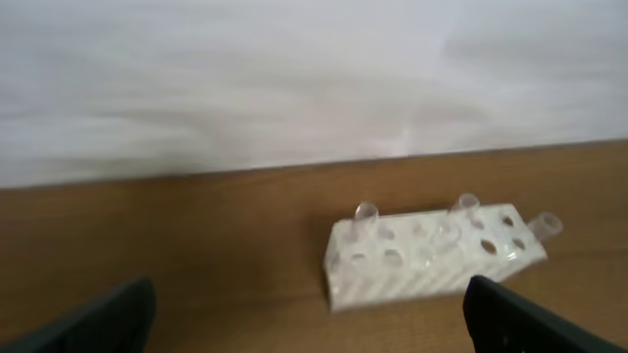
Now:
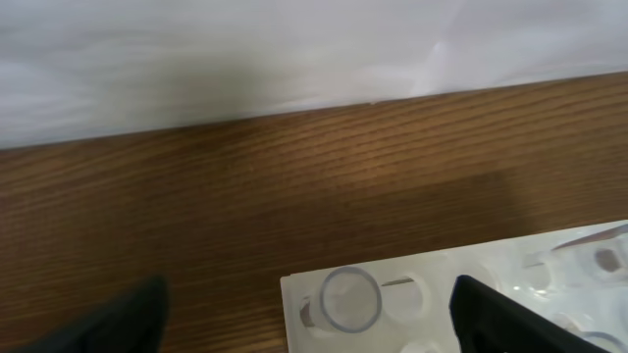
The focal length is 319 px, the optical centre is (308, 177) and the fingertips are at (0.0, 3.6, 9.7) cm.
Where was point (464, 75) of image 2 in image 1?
[424, 144]
